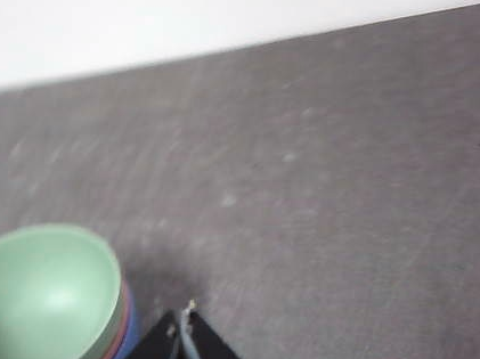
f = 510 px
If I wanted my jaws lined up with the green bowl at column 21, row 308, how far would I slide sideways in centimetres?
Left by 14.4 cm
Depth of the green bowl from the viewer in centimetres?
Roughly 46.5 cm
